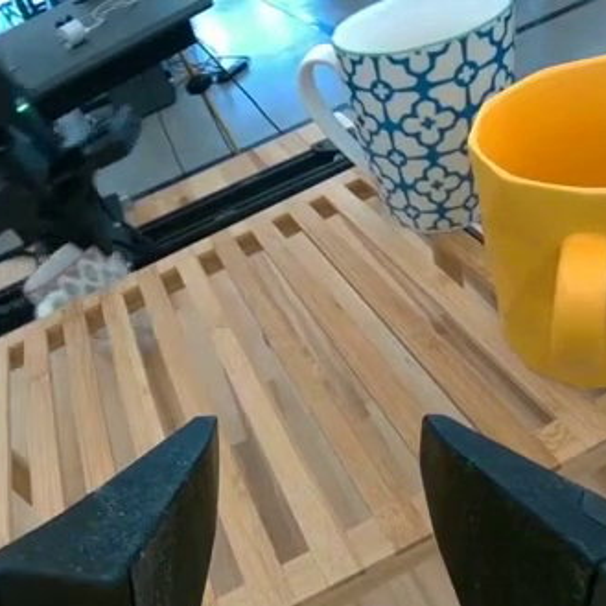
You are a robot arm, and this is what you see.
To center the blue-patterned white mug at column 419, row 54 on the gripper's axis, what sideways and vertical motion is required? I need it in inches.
2 inches right; 3 inches up
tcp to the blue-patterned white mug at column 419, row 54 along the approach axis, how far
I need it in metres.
0.18 metres
